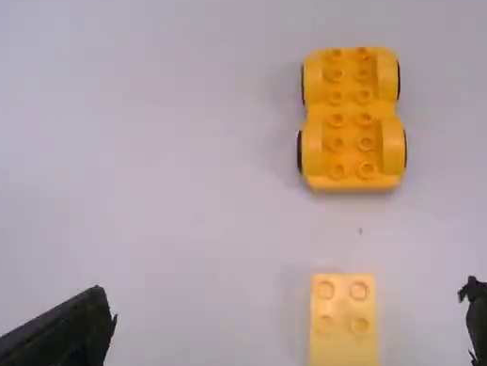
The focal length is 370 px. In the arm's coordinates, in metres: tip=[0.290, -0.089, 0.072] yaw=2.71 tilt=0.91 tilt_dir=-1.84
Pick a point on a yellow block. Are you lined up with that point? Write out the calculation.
Yellow block: at (343, 329)
Going straight down, the gripper lands at: (329, 321)
Offset right in the picture ≈ 0.006 m
Offset up in the picture ≈ -0.004 m
Picture right, in the arm's axes = (cos(yaw), sin(yaw)) = (cos(2.71), sin(2.71)) = (-0.908, 0.418)
Picture up, in the arm's axes = (-sin(yaw), cos(yaw)) = (-0.418, -0.908)
Move = offset right * picture right + offset up * picture up = 0.006 * (-0.908, 0.418) + (-0.004) * (-0.418, -0.908) = (-0.004, 0.006) m
Target = tip + move = (0.290, -0.089) + (-0.004, 0.006) = (0.286, -0.083) m
Length of the move = sqrt((-0.004)^2 + 0.006^2) = 0.007 m
Lined up (within 0.02 m)? 0.007 < 0.02, so yes
